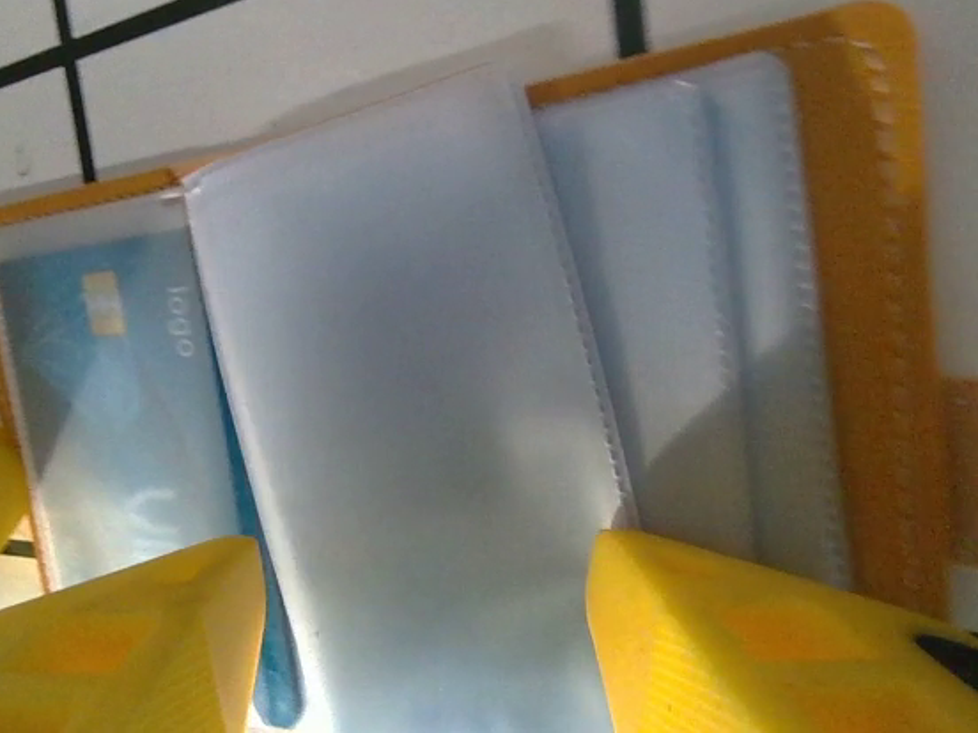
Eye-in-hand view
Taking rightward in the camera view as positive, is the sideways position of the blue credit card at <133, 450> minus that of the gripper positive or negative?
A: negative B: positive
A
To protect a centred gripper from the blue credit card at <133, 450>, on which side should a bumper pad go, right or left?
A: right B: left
B
